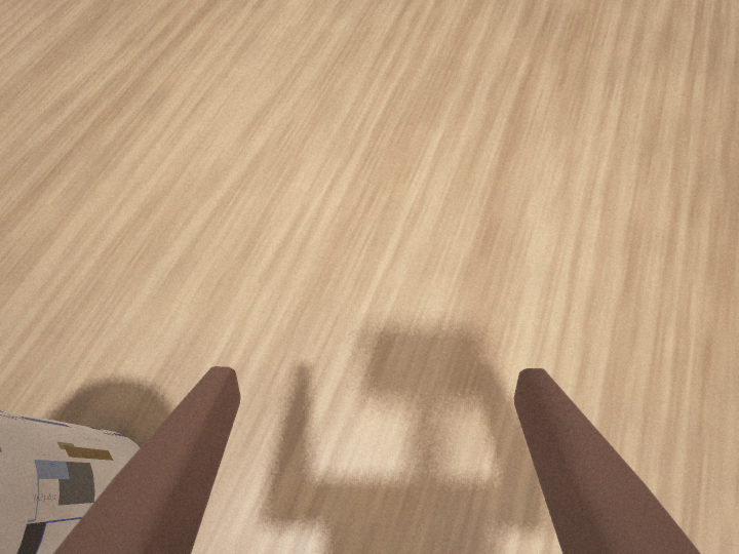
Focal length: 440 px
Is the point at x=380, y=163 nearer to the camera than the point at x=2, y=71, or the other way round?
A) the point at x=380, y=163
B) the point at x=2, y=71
A
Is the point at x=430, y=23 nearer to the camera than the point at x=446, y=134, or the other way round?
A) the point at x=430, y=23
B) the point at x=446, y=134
B
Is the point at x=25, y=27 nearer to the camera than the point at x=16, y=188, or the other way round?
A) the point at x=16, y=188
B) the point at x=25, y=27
A
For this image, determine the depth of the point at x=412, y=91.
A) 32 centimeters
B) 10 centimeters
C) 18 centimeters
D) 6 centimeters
A
